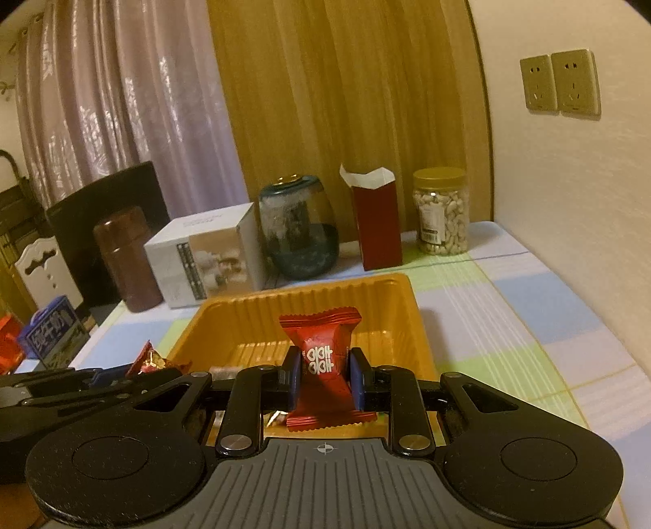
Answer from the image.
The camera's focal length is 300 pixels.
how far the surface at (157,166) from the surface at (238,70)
around 45.6in
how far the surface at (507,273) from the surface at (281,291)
around 13.5in
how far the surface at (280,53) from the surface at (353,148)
around 9.3in
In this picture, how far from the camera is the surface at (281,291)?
around 15.0in
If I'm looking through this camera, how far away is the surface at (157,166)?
around 52.9in
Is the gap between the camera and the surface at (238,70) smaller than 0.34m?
nope
